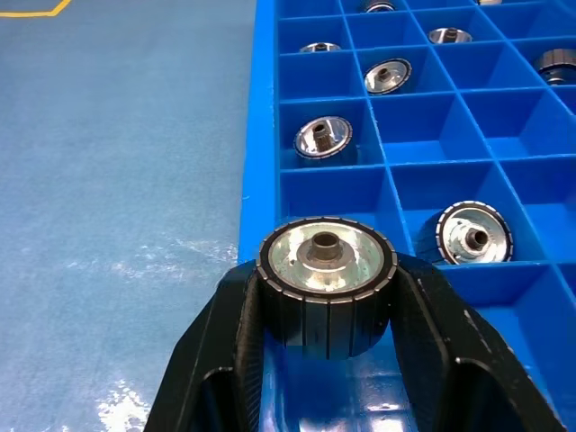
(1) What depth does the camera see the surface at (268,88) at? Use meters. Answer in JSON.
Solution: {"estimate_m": 0.178}
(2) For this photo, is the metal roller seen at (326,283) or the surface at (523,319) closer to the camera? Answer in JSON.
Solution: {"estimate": "metal roller seen at (326,283)"}
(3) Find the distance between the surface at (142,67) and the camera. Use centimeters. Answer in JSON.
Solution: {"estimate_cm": 31.1}
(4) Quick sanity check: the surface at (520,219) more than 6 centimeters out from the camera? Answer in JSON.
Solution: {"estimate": true}
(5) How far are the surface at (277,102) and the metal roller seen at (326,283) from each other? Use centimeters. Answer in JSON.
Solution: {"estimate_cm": 12.4}
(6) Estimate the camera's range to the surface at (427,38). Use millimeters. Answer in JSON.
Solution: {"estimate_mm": 236}
